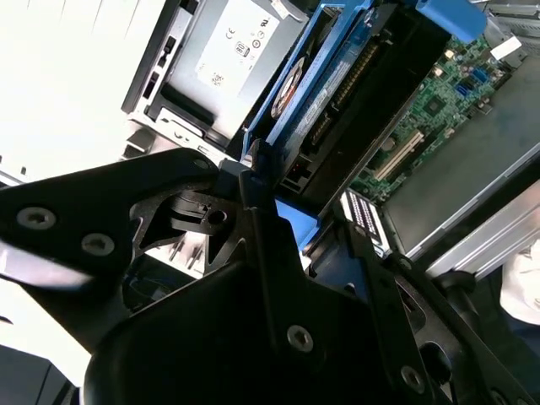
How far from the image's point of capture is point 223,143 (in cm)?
32.8

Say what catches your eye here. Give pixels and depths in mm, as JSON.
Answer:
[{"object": "disk", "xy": [337, 101], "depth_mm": 119}]

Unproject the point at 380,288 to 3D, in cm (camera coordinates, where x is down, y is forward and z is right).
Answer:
(2.5, 9.4, 3.2)

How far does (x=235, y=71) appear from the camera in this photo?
29.4 centimetres

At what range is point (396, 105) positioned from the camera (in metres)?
0.117

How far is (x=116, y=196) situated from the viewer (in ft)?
0.266

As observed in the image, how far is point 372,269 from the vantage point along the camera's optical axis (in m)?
0.100

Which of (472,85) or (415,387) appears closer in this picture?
(415,387)

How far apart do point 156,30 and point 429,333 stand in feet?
0.926

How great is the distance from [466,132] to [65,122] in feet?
1.874

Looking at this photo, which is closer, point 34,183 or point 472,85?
point 34,183

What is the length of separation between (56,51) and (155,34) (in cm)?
27.2

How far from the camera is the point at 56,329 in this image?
6.2 cm

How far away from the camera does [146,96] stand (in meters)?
0.302

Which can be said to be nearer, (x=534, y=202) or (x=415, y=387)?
(x=415, y=387)

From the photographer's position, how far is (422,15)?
0.345 feet

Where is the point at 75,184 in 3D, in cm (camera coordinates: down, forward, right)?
(-0.4, 7.8, -4.5)

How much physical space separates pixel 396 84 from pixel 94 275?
0.107m
